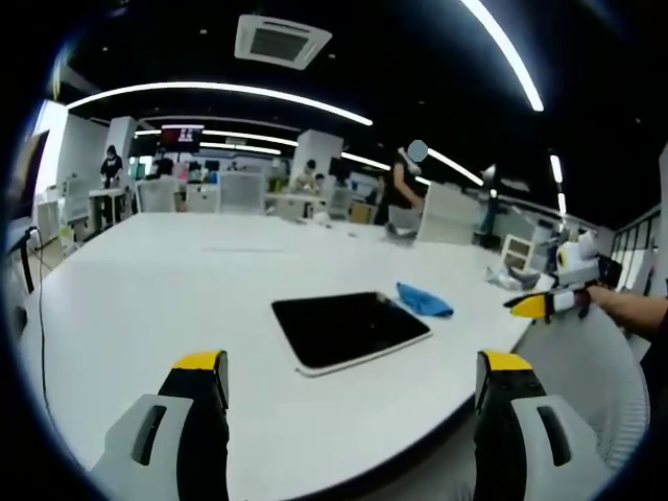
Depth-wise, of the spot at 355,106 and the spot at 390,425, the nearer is the spot at 390,425.
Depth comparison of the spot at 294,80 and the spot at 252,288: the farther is the spot at 294,80.
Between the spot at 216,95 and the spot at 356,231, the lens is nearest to the spot at 356,231.
